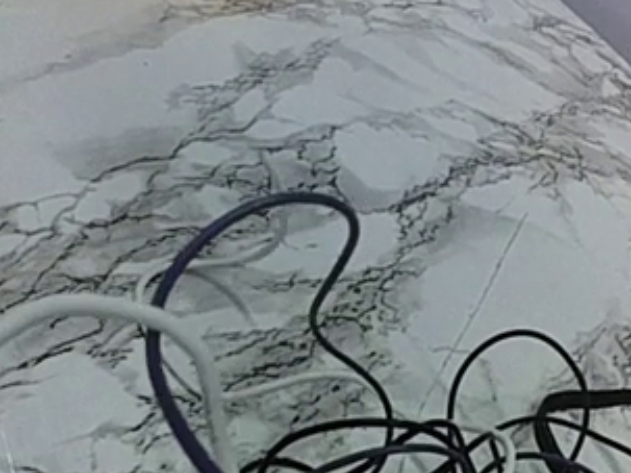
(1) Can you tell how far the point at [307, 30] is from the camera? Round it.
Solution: ~15 inches
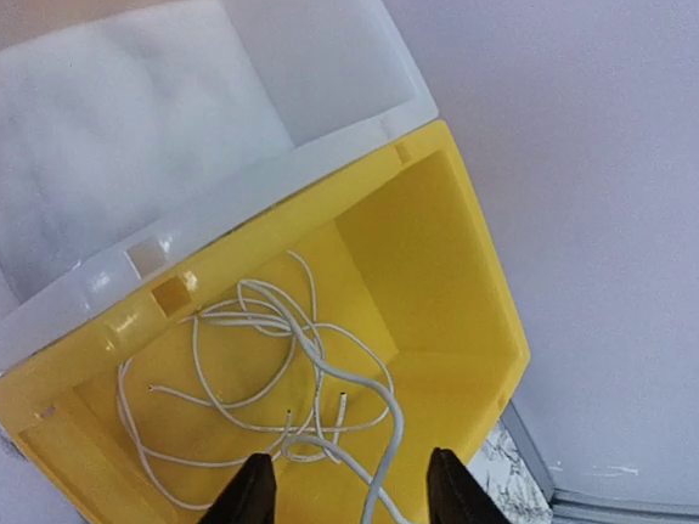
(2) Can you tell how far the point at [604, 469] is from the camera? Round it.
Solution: ~13 inches
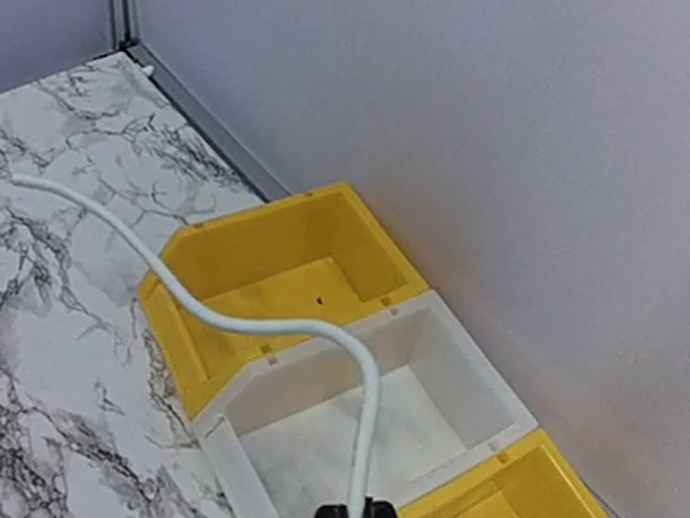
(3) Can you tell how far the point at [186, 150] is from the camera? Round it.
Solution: ~24 inches
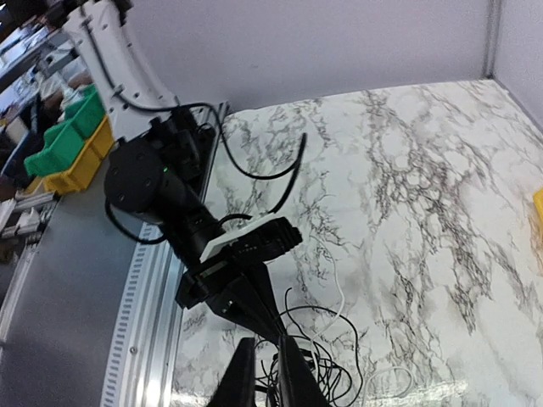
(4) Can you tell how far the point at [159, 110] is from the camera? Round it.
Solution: ~12 inches
